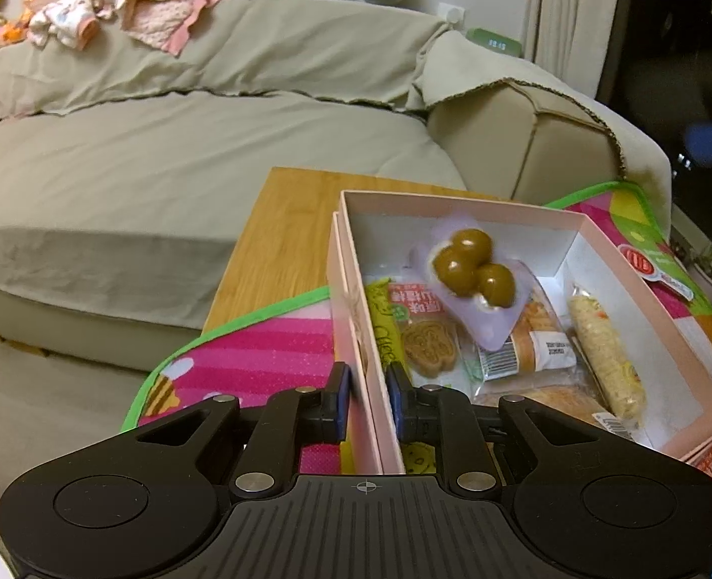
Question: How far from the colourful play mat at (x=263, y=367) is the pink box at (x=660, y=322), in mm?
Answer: ~236 mm

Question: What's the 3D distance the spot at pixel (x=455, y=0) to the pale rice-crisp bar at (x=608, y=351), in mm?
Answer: ~1165 mm

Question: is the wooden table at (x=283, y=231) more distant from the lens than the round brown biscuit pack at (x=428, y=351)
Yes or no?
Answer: yes

